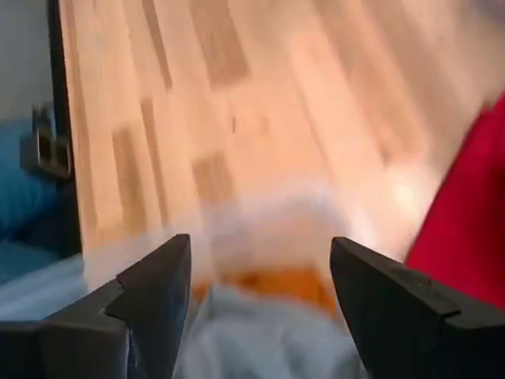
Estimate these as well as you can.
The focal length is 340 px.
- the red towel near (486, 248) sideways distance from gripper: 192 mm right
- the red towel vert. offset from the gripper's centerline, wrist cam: 81 mm down
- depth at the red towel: 267 mm
